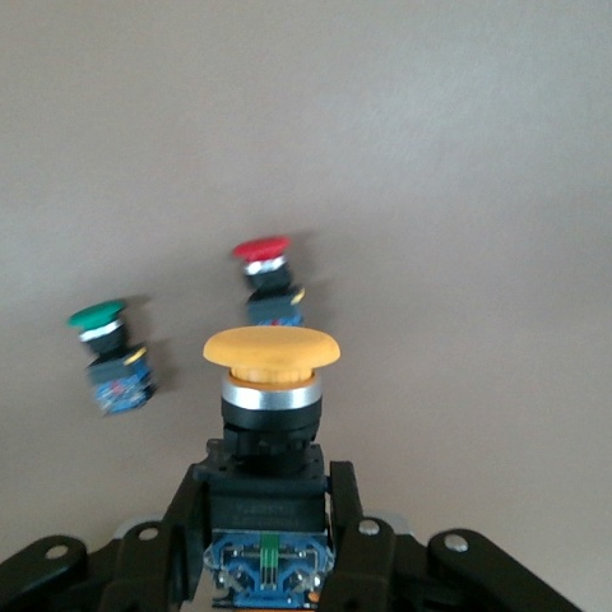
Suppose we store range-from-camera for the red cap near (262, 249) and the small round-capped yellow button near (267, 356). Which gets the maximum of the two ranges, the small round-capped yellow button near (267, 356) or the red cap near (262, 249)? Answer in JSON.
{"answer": "the red cap"}
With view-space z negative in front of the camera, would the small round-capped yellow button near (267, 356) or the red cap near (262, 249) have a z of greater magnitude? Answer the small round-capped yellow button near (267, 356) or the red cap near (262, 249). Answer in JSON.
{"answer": "the red cap"}
